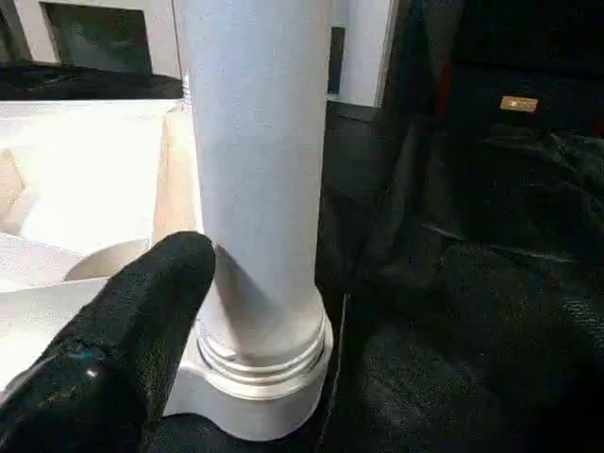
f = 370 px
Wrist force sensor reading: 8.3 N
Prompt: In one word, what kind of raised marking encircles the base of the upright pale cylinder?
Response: Rings

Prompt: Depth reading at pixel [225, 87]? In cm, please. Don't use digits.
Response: nine centimetres

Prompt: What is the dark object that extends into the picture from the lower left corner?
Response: A black gripper finger

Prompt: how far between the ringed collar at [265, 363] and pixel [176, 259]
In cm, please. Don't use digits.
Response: six centimetres

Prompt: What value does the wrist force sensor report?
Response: 8.3 N

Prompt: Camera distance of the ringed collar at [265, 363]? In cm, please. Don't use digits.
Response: thirteen centimetres

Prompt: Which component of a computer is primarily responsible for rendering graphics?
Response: The graphics processing unit

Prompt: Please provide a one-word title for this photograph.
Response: Column

